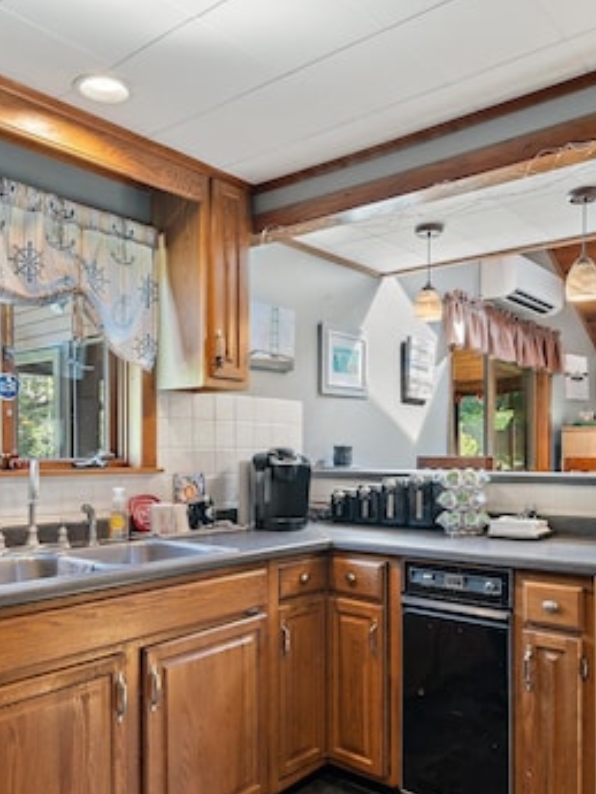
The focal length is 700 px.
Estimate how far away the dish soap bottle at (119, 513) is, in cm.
252.6
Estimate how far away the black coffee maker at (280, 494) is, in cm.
284.0
